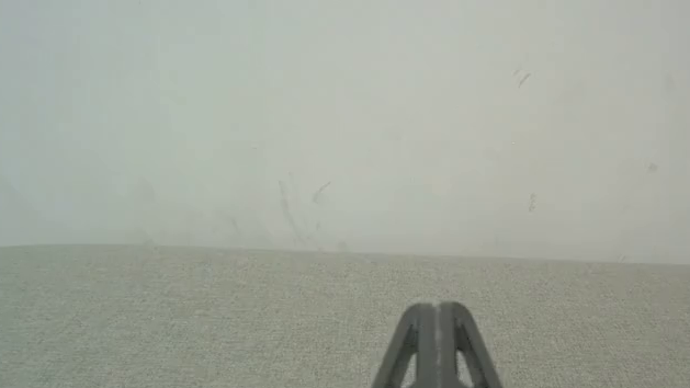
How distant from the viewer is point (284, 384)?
0.294 m

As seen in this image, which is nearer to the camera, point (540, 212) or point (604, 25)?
point (604, 25)

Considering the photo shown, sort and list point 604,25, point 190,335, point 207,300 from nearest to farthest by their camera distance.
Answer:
point 190,335, point 207,300, point 604,25

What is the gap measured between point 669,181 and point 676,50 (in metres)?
0.140

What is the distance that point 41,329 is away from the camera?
0.367m

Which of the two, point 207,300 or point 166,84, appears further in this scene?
point 166,84

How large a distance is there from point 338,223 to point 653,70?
1.214ft

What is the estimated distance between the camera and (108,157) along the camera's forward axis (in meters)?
0.636

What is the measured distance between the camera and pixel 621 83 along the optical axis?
0.519 metres

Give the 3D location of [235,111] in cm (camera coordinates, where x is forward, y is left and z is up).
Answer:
(59.4, 10.7, 8.1)

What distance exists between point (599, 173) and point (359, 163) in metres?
0.262

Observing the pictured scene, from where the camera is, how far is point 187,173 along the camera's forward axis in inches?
24.83

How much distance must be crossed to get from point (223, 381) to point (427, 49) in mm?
369

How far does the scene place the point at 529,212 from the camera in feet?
1.927

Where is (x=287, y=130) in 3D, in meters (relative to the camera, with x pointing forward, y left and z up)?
(0.594, 0.056, 0.063)

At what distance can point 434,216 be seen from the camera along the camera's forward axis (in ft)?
1.990

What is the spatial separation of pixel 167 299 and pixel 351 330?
0.440ft

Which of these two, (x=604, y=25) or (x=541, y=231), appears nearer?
(x=604, y=25)

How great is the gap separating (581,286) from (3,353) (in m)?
0.384

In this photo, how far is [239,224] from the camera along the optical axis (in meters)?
0.649

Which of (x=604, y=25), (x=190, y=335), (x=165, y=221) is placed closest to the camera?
(x=190, y=335)

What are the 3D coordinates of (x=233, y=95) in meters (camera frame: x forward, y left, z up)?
(0.588, 0.108, 0.095)

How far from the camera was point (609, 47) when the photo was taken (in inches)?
19.99
